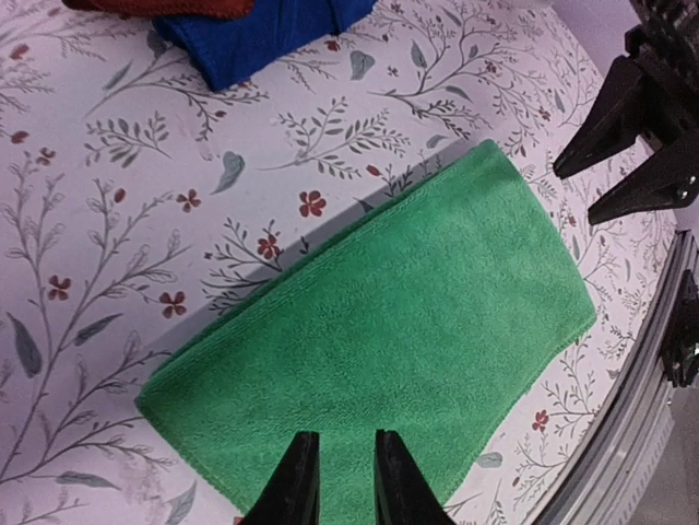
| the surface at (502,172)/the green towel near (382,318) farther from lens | surface at (502,172) |
